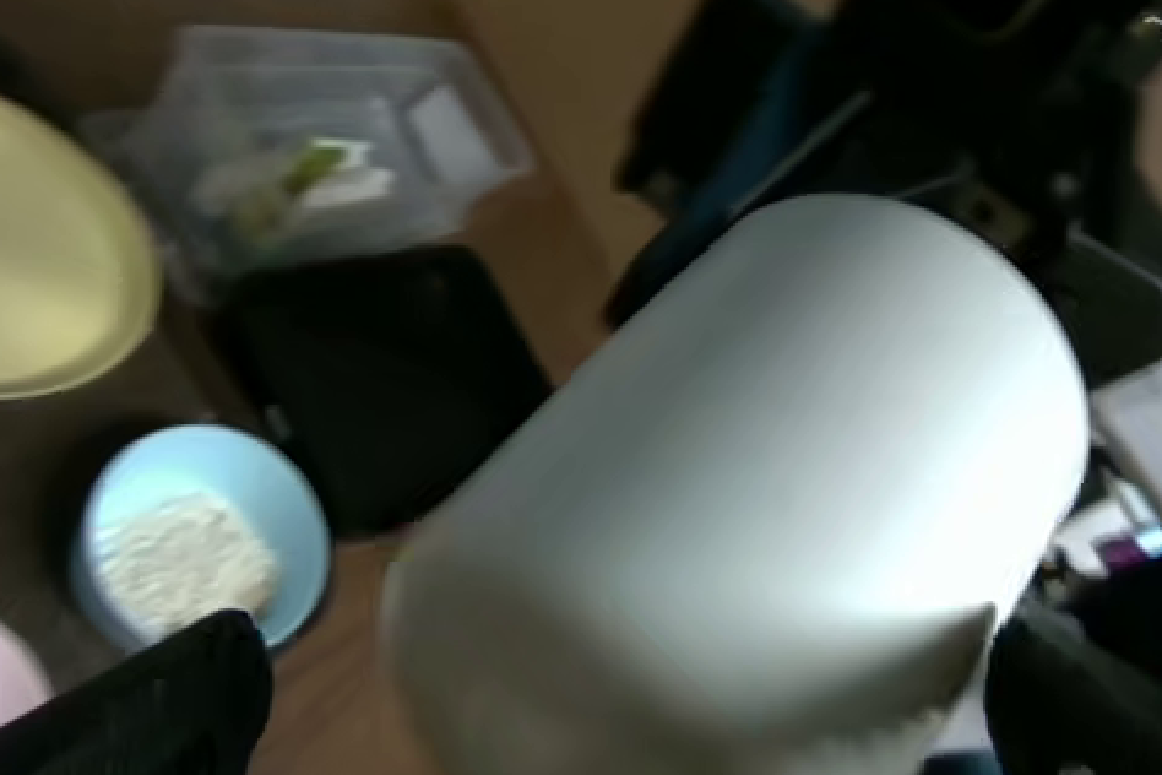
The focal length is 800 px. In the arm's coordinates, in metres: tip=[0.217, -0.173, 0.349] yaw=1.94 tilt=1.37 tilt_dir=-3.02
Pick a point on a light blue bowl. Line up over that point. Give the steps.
Light blue bowl: at (187, 459)
Spot straight below the gripper: (608, 658)
Offset right in the image: about 0.036 m (measured parallel to the ground, though from here the point appears left of the landing spot)
Offset up in the image: about 0.222 m
Image right, in the arm's axes = (cos(yaw), sin(yaw)) = (cos(1.94), sin(1.94)) = (-0.361, 0.933)
Image up, in the arm's axes = (-sin(yaw), cos(yaw)) = (-0.933, -0.361)
Move = offset right * image right + offset up * image up = 0.036 * (-0.361, 0.933) + 0.222 * (-0.933, -0.361) = (-0.220, -0.047) m
New position = tip + move = (0.217, -0.173) + (-0.220, -0.047) = (-0.003, -0.220) m
Distance to move = sqrt((-0.220)^2 + (-0.047)^2) = 0.225 m
Lined up before moving (within 0.02 m)? 0.225 >= 0.02, so no
